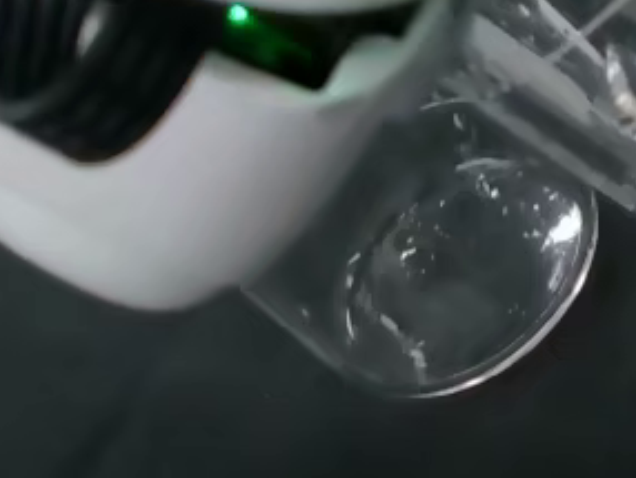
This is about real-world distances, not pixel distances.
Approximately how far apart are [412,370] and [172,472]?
0.06 metres

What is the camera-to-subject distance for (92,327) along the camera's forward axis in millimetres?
329

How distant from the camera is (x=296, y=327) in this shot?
280 mm

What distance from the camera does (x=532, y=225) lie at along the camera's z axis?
0.26 m

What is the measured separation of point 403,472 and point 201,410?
2.38 inches

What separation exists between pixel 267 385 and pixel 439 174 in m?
0.06

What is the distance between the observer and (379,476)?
24.4cm

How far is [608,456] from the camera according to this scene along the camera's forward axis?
216 mm

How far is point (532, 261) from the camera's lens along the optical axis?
0.25 m

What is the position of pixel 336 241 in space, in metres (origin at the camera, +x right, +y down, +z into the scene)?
(0.004, 0.000, 0.287)

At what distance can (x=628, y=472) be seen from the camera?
0.21 metres

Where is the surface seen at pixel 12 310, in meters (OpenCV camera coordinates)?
(-0.080, 0.019, 0.357)

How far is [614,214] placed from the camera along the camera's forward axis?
0.24 m

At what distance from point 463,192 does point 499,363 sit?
44mm

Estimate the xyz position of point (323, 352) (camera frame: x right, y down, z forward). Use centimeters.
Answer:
(0.1, 2.3, 27.1)

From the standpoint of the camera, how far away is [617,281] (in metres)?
0.23
